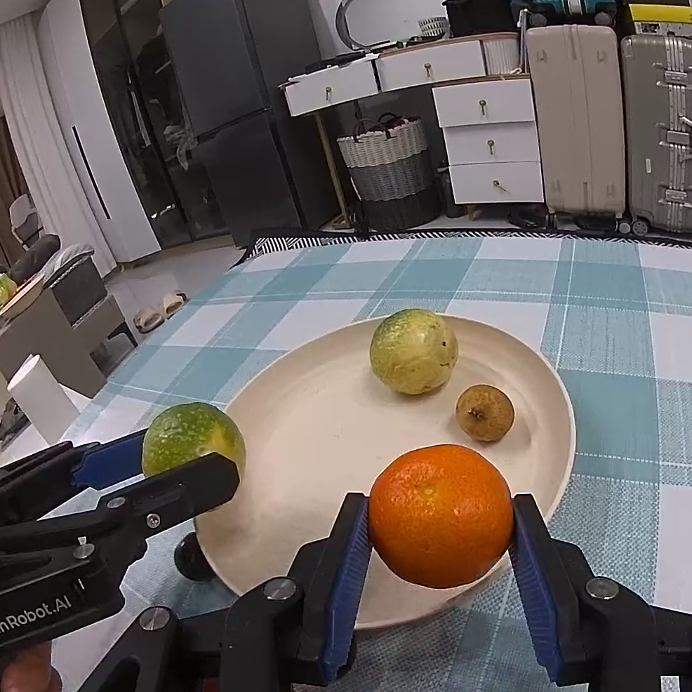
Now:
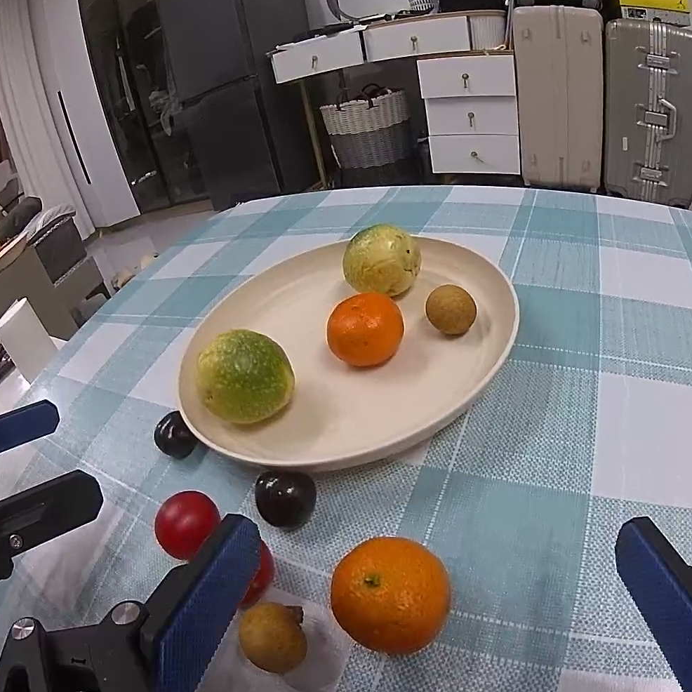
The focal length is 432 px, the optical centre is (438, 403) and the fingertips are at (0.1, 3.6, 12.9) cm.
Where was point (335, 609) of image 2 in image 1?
out of view
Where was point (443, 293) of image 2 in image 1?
[482, 393]
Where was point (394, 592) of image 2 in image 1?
out of view
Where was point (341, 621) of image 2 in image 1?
out of view
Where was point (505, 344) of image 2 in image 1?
[563, 470]
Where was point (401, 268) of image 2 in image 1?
[437, 364]
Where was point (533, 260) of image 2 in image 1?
[579, 335]
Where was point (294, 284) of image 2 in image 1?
[319, 370]
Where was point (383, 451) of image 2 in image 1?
[430, 613]
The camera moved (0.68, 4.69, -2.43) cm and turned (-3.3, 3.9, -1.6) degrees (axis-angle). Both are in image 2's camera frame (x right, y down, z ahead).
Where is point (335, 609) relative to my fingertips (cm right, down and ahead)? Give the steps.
Match in image 1: out of view, so can't triangulate
Estimated depth ≈ 12.5 cm
Right of the camera ≈ -3.3 cm
Down from the camera ≈ 6.6 cm
From the fingertips = (right, down, depth) - fingertips = (-3.3, 6.6, 12.5) - (0.1, 3.6, 12.9) = (-3.4, 3.0, -0.4) cm
Would the fingertips close on that exact spot? no
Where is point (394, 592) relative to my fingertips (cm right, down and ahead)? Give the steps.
Match in image 1: out of view, so can't triangulate
Estimated depth ≈ 12.0 cm
Right of the camera ≈ -1.3 cm
Down from the camera ≈ 5.7 cm
From the fingertips = (right, down, depth) - fingertips = (-1.3, 5.7, 12.0) - (0.1, 3.6, 12.9) = (-1.4, 2.1, -0.9) cm
Would the fingertips close on that exact spot? maybe
